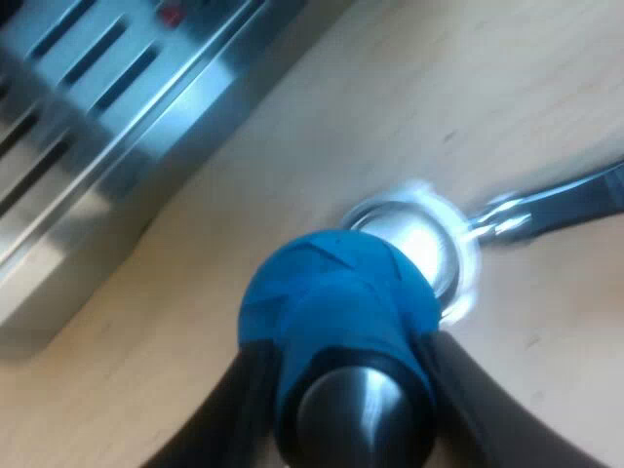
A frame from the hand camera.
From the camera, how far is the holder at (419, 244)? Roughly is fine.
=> It's about 25 centimetres away.
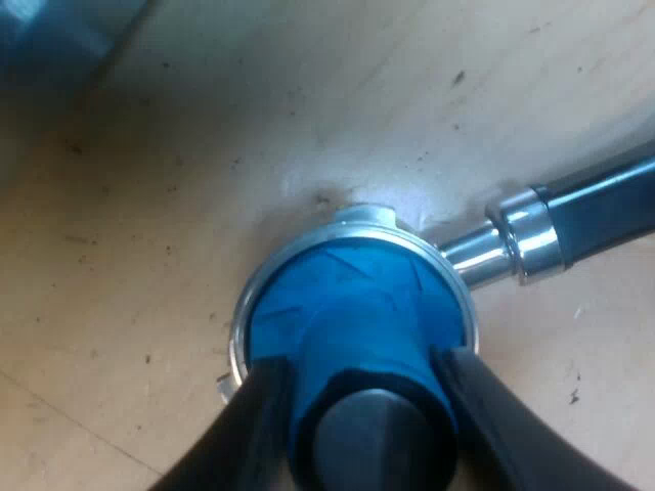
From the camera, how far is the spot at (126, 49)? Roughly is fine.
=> It's about 17 centimetres away.
